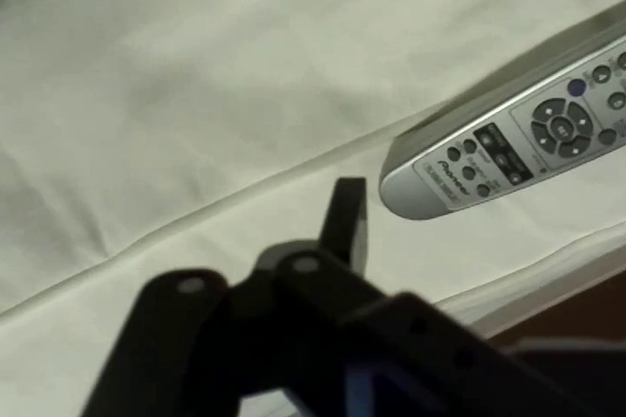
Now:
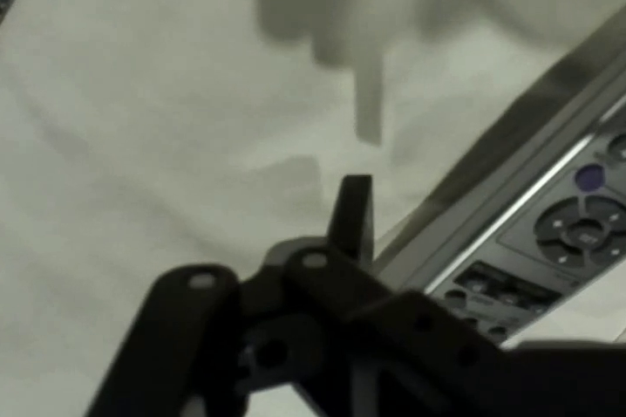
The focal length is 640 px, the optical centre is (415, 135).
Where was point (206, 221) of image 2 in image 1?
[322, 57]
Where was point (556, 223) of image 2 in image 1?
[547, 111]
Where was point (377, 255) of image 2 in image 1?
[423, 116]
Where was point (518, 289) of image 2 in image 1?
[508, 155]
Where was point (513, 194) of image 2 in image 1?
[530, 84]
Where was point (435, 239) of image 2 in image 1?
[470, 106]
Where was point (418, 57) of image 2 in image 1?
out of view
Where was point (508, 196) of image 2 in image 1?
[526, 85]
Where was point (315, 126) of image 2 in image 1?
[417, 19]
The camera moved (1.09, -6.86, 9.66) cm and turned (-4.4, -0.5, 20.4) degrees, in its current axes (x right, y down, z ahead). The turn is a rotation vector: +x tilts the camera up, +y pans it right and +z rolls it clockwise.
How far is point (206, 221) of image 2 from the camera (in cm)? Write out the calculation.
Same point in image 1: (322, 57)
Lens distortion: small
Without the rotation = (322, 57) rotated by (4.4, 0.5, -20.4) degrees = (296, 45)
Shift in y = 45 - 221 = -176 px
Pixels from centre = 45 - 135 = -90 px
Depth = (focal length * move down - pixels from centre * move ahead) / shift = (640 * (-6.86) - (-90) * 9.66) / (-176) = (-4390.4 - (-869.4)) / (-176) = -3521 / (-176) = 20.0 cm
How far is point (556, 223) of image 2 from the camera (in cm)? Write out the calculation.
Same point in image 1: (547, 111)
Lens distortion: small
Without the rotation = (547, 111) rotated by (4.4, 0.5, -20.4) degrees = (528, 16)
Shift in y = 16 - 223 = -207 px
Pixels from centre = 16 - 135 = -119 px
Depth = (focal length * move down - pixels from centre * move ahead) / shift = (640 * (-6.86) - (-119) * 9.66) / (-207) = (-4390.4 - (-1149.54)) / (-207) = -3240.86 / (-207) = 15.7 cm
